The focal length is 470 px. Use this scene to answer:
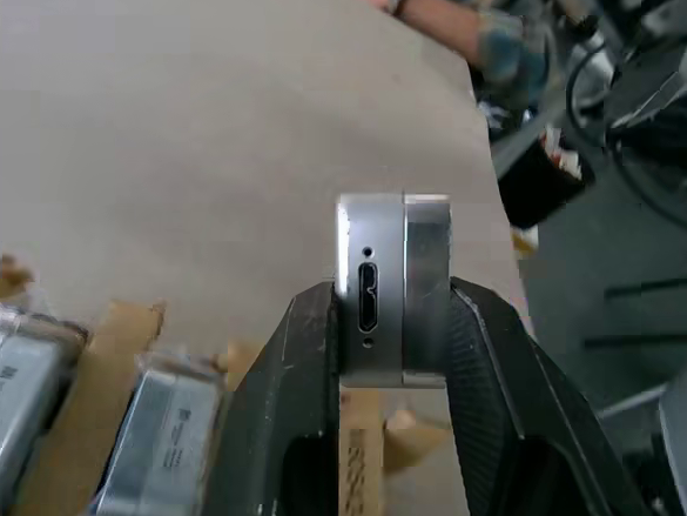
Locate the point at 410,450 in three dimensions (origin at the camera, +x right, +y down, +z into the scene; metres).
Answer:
(0.025, 0.072, 0.173)

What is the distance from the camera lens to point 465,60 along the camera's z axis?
670 mm

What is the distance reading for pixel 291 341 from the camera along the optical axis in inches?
2.86

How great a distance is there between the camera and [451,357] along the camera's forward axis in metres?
0.086

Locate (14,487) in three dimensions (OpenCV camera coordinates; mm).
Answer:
(-82, 58, 114)

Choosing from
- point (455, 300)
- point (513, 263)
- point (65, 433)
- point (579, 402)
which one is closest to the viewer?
point (579, 402)

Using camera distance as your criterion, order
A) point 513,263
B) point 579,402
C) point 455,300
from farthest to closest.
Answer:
point 513,263, point 455,300, point 579,402

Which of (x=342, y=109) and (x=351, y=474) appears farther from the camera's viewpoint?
(x=342, y=109)

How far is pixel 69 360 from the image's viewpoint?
0.463 ft

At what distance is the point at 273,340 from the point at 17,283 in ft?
0.483

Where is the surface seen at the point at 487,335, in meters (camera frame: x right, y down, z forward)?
(0.023, 0.012, 0.072)

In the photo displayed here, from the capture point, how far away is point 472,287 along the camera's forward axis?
0.285ft

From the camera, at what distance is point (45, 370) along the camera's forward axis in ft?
0.417

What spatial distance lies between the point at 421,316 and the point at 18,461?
10.8 cm

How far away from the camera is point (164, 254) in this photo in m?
0.225

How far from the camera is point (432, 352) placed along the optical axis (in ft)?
0.293

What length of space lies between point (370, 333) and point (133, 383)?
0.096m

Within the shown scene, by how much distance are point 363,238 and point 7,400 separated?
0.104m

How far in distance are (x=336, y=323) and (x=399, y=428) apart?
107mm

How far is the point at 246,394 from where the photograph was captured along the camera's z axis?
0.218 ft

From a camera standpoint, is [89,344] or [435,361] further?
[89,344]

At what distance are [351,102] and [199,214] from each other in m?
0.218

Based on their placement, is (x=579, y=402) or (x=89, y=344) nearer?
(x=579, y=402)
